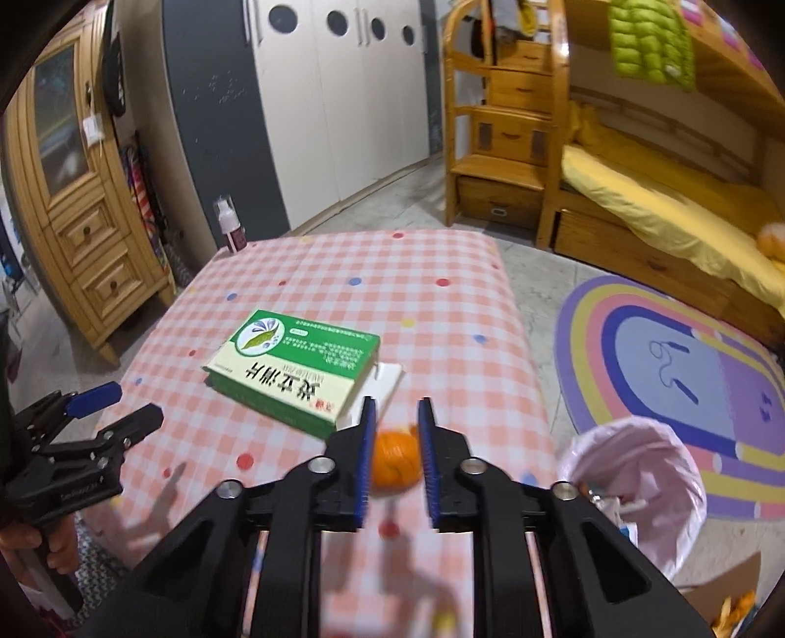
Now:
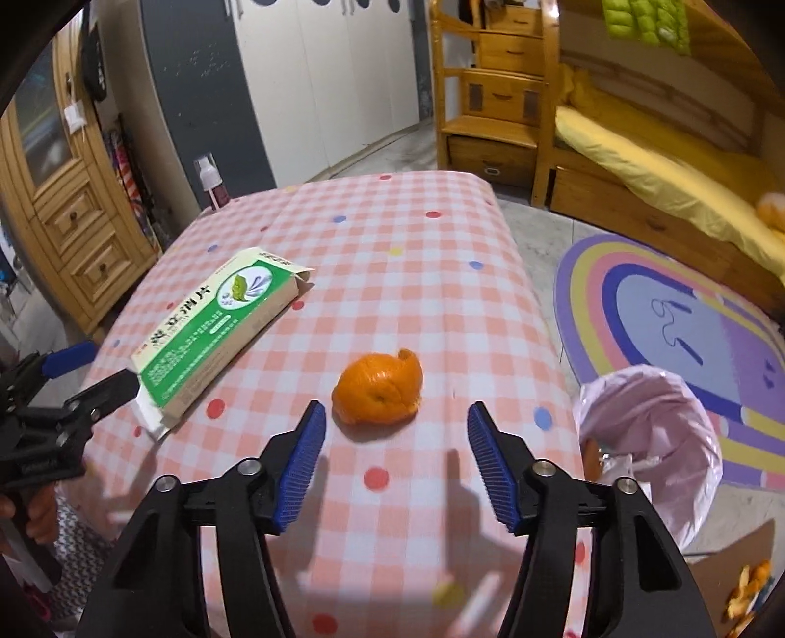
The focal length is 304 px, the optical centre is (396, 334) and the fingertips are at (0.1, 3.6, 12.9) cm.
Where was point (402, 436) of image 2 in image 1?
[411, 497]
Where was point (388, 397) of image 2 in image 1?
[401, 468]
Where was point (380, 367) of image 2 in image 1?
[396, 442]
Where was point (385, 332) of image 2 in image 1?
[398, 405]
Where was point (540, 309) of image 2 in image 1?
[536, 375]
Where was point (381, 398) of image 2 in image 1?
[396, 468]
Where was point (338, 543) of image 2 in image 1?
[357, 580]
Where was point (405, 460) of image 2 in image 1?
[414, 518]
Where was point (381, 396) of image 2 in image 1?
[395, 467]
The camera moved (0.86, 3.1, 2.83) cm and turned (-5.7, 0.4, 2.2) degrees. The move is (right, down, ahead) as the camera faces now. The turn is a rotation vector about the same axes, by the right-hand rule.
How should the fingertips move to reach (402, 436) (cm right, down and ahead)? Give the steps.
Same point in image 1: (411, 497)
Lens distortion: too large to triangulate
Estimated depth ~ 15.1 cm
Right of the camera ~ 0.3 cm
Down from the camera ~ 5.3 cm
Offset = (right, down, depth) - fingertips = (0.3, 5.3, 15.1) - (0.1, 3.6, 12.9) = (0.2, 1.7, 2.2) cm
Would closing now pinch that exact spot? no
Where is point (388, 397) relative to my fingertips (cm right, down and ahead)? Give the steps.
Same point in image 1: (401, 468)
Lens distortion: too large to triangulate
Estimated depth ~ 13.8 cm
Right of the camera = (x - centre x) * depth / focal length = (388 - 396) * 13.8 / 304 = -0.4 cm
Down from the camera = (y - centre y) * depth / focal length = (397 - 334) * 13.8 / 304 = 2.9 cm
Offset = (right, down, depth) - fingertips = (-0.4, 2.9, 13.8) - (0.1, 3.6, 12.9) = (-0.5, -0.7, 0.9) cm
Would closing now pinch that exact spot? maybe
